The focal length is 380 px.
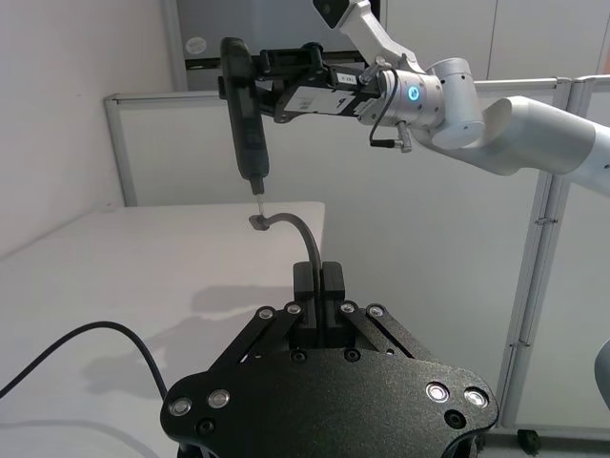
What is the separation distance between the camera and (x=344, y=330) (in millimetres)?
147

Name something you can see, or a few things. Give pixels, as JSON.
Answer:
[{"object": "cable", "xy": [307, 239]}]
